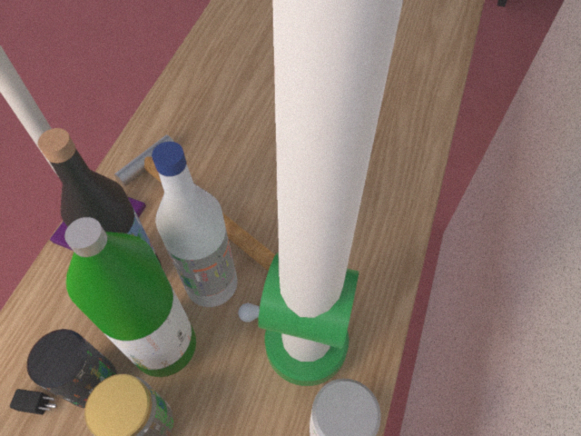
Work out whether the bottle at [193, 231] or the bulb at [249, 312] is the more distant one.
the bulb
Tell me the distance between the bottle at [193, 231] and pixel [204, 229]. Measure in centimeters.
around 1.3 centimetres
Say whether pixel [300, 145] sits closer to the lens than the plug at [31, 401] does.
yes
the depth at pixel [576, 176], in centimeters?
around 66.7 centimetres
